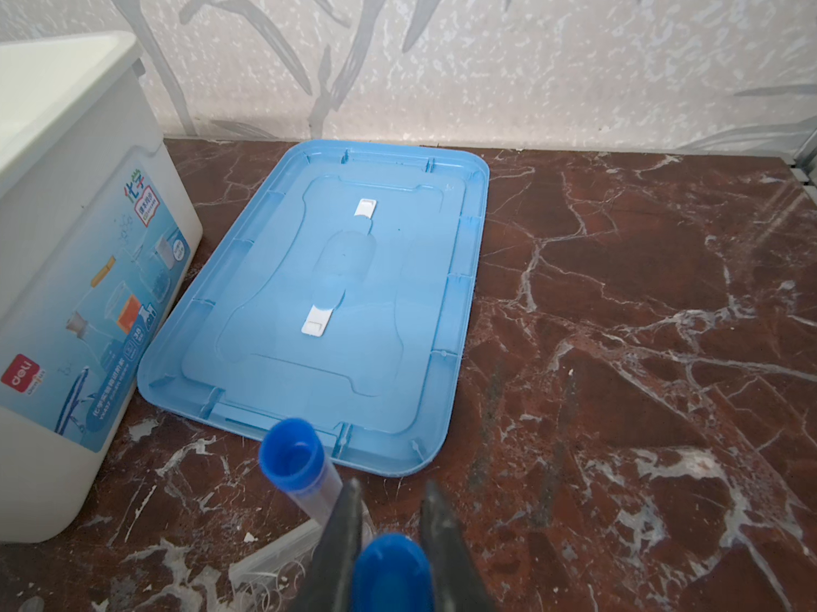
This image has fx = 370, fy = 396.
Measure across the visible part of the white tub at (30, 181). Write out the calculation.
Physical span ~ 33.7 cm
Opposite edges: (40, 40), (40, 539)
Span in pixels = 539 - 40 = 499 px
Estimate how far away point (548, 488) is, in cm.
23.1
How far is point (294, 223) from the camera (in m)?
0.389
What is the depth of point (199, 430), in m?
0.272
